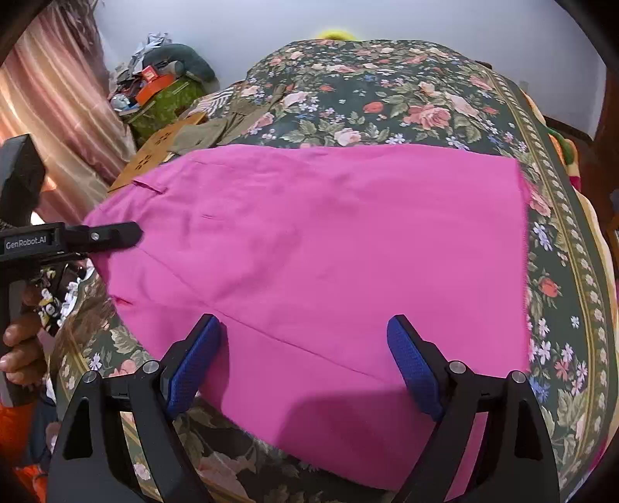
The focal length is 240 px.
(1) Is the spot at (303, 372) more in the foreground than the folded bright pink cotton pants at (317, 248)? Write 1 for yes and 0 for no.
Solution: 1
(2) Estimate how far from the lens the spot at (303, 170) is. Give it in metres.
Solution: approximately 0.197m
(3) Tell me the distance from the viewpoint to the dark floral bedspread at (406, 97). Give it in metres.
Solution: approximately 0.251m
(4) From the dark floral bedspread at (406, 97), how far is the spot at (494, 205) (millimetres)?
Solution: approximately 210mm
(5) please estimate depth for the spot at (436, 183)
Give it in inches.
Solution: approximately 6.4in
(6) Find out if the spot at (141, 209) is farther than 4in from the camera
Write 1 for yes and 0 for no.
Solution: 1
